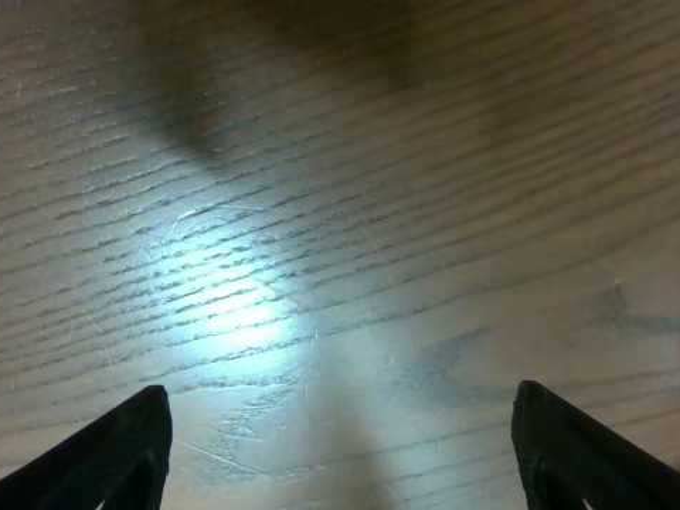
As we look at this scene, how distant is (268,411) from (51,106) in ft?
0.414

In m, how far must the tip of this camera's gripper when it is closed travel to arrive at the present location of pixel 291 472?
0.119

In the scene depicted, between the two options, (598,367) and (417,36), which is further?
(598,367)

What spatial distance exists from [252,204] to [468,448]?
14.7cm

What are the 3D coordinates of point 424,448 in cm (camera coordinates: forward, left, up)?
(20.2, -3.7, -8.5)

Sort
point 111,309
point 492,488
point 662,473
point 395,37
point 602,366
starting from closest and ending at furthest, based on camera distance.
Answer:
point 662,473 → point 395,37 → point 111,309 → point 602,366 → point 492,488

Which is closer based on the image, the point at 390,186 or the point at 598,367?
the point at 390,186

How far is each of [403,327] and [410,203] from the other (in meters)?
0.049

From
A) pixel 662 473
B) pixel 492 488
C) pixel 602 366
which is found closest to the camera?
pixel 662 473

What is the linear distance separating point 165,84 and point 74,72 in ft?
0.075

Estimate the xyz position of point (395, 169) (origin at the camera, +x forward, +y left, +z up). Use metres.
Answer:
(0.143, -0.017, 0.027)

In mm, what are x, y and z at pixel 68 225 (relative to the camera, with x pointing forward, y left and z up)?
(136, 81, 9)

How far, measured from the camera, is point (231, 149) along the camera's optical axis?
0.436 feet

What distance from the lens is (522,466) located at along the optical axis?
0.092 m

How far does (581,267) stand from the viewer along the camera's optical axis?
17.0cm

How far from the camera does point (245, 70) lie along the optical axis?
12.4cm

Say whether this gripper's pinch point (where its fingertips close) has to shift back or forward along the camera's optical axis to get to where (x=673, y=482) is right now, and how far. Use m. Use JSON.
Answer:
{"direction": "back", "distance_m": 0.034}

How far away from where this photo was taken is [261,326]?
0.530ft

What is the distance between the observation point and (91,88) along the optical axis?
121mm

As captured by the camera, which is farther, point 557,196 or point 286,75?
point 557,196

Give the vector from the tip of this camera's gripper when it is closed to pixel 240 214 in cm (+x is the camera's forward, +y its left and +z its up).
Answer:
(4.7, 3.0, 4.7)

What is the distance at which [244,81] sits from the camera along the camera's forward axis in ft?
0.411

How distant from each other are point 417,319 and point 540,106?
0.269ft

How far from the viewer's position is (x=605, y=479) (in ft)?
0.213

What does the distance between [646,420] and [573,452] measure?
184 millimetres

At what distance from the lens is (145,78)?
0.122m

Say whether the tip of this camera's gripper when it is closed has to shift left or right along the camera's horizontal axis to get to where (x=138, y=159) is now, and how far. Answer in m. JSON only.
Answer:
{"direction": "left", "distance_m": 0.057}
